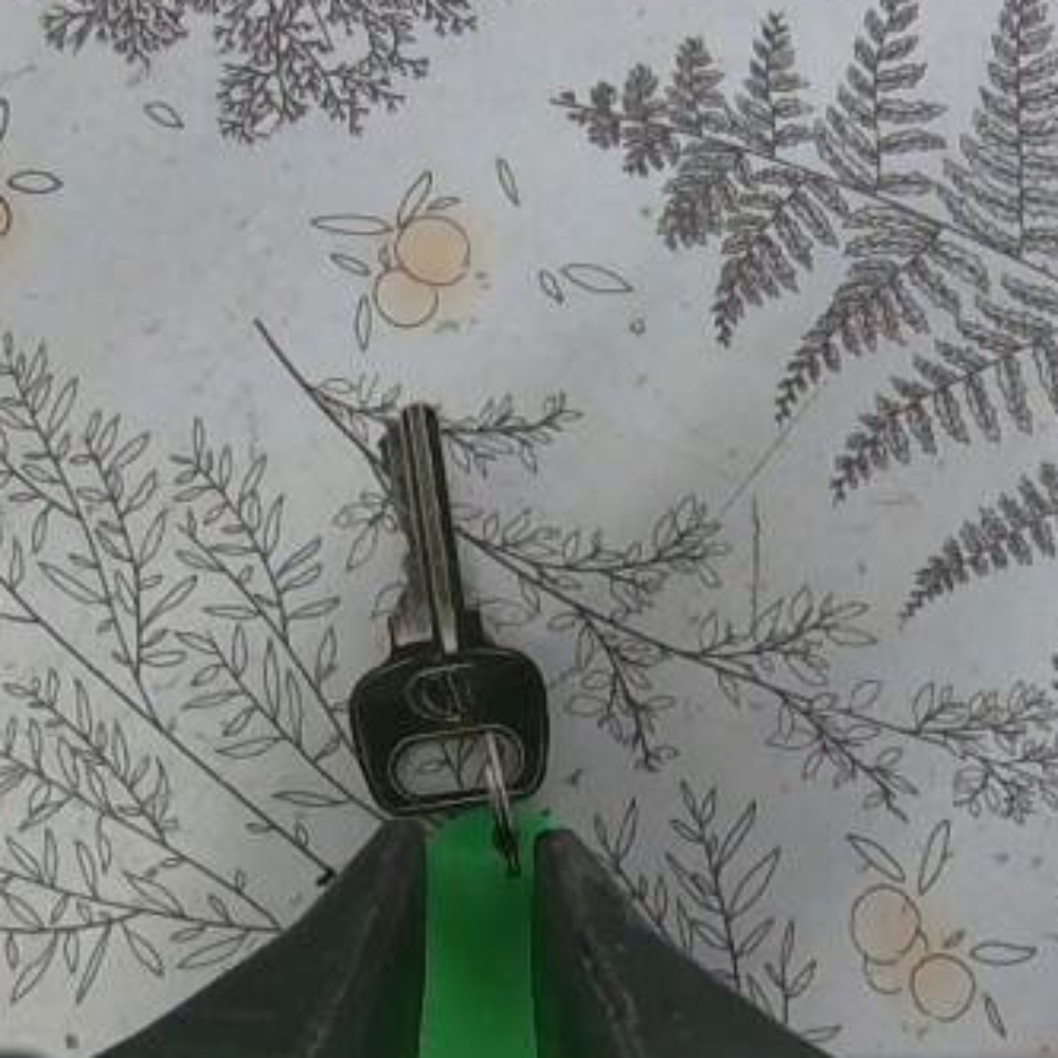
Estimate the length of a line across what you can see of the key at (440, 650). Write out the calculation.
True size ≈ 5.1 cm
Edge pixels: (411, 407), (460, 805)
Size in pixels = √((460 − 411)² + (805 − 407)²) = 401 px
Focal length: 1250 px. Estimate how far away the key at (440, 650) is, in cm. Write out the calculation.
Depth = focal length × true size ÷ size in pixels = 1250 × 5.1 ÷ 401 = 15.9 cm
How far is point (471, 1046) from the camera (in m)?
0.140
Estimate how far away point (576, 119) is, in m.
0.166
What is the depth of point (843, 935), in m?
0.155
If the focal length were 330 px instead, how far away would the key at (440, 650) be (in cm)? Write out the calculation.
Depth = focal length × true size ÷ size in pixels = 330 × 5.1 ÷ 401 = 4.2 cm
